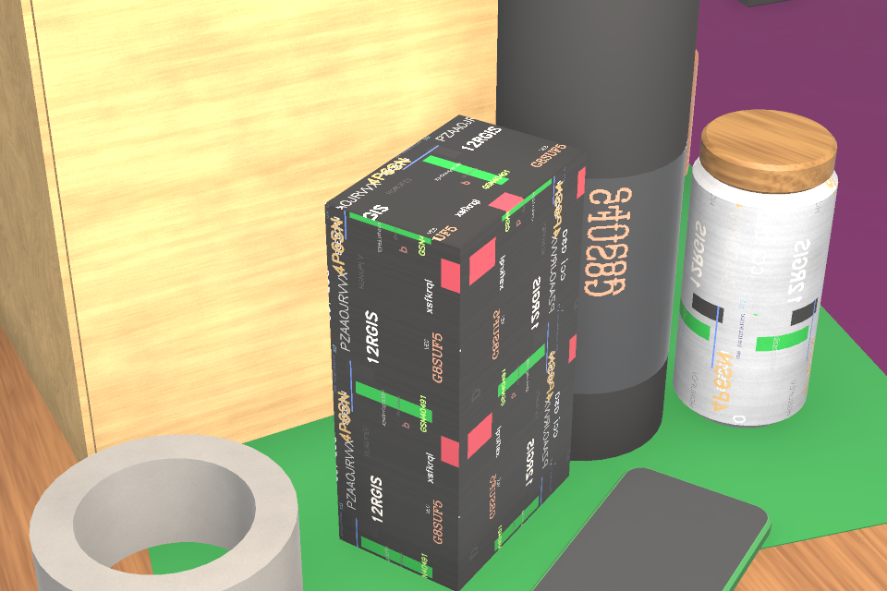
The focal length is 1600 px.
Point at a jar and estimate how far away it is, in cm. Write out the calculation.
Location: (754, 266)
Opposite edges: (741, 426), (771, 110)
Size in pixels = √((771 - 741)² + (426 - 110)²) = 317 px
Real size ≈ 15.6 cm
Depth = focal length × real size / size in pixels = 1600 × 15.6 / 317 = 78.7 cm
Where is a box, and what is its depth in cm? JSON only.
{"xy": [454, 343], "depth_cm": 63.1}
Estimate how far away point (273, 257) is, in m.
0.747
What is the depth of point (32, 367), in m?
0.826
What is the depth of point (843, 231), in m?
2.580
